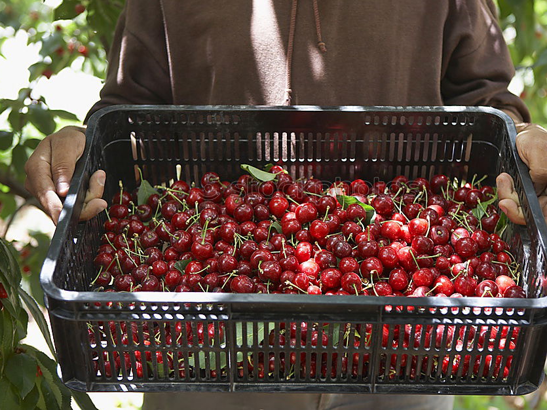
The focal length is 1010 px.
Please tell me the depth of the black plastic crate as seen from the camera. 0.977 metres
